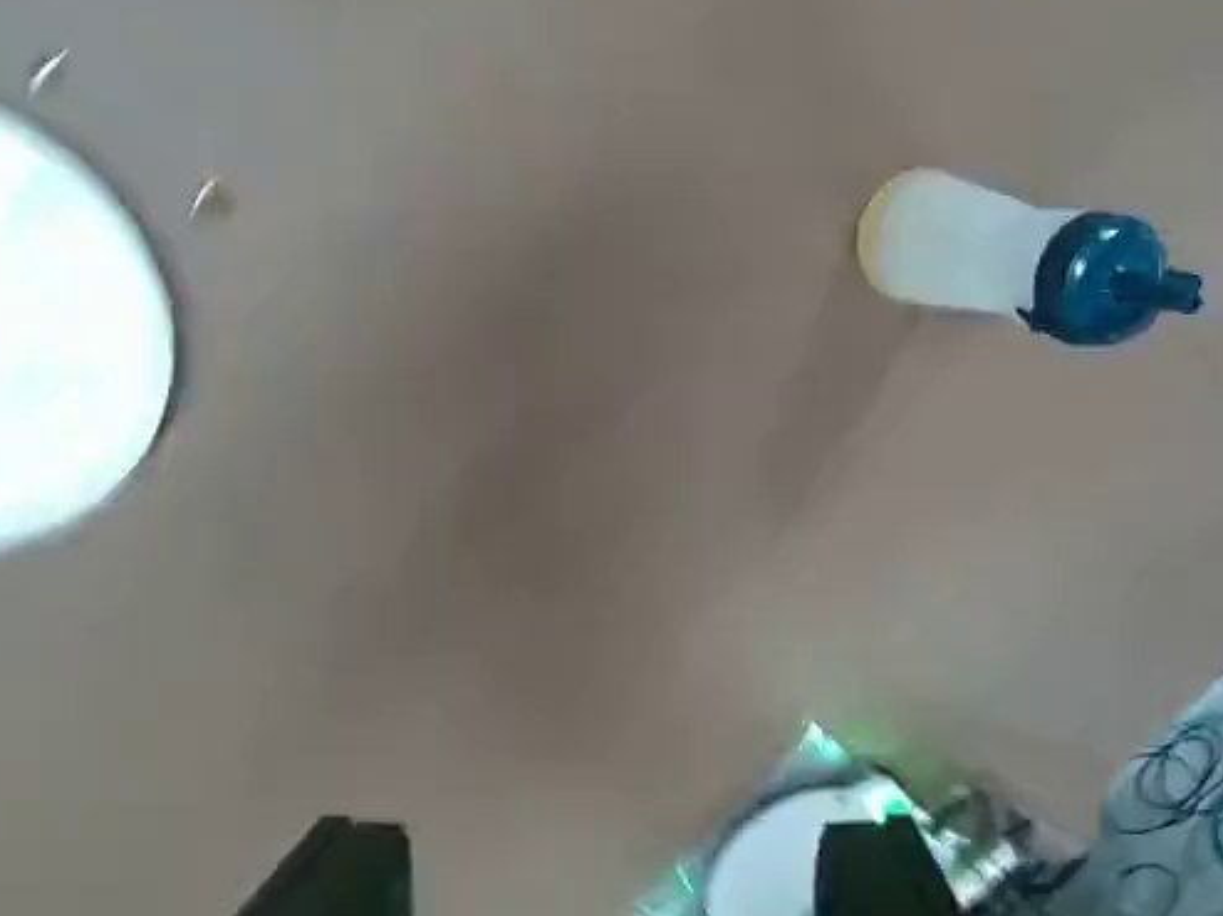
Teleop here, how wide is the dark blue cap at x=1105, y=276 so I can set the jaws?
I'd say 62 mm.

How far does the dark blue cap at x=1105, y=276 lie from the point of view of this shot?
Its depth is about 382 mm.

